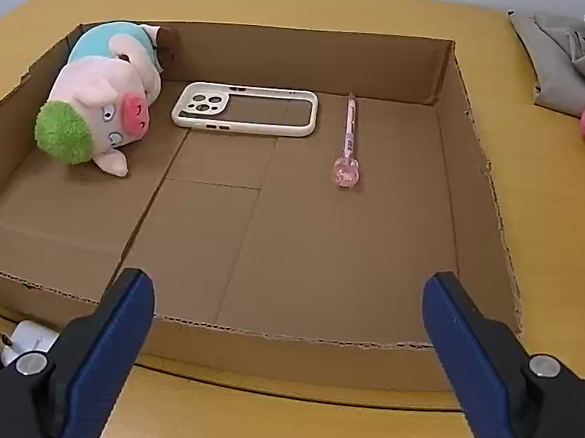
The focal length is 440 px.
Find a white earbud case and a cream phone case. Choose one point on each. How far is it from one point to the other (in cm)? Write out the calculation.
White earbud case: pixel (31, 340), depth ≈ 23.7 cm
Cream phone case: pixel (245, 109), depth ≈ 46.6 cm
Gap across the image ≈ 21.2 cm
Depth gap = 46.6 - 23.7 = 22.9 cm
Straight-line distance = √(gap across the image² + depth gap²) = √(21.2² + 22.9²) = 31.2 cm
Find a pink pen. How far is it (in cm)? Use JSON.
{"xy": [347, 143], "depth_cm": 40.8}
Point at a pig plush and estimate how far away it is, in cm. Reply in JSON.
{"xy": [102, 108], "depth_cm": 35.8}
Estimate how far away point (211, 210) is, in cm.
35.5
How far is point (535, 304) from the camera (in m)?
0.28
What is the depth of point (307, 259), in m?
0.32
